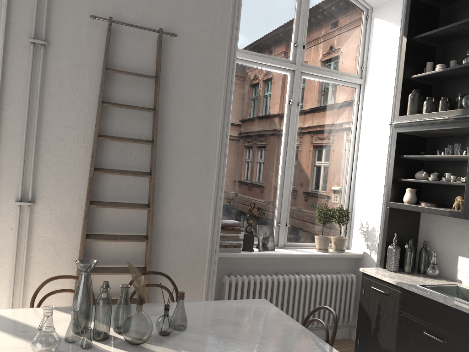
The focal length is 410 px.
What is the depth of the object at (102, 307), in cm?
215.6
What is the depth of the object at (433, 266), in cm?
364.5
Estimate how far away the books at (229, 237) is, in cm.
396.4
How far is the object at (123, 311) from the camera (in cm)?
226.8
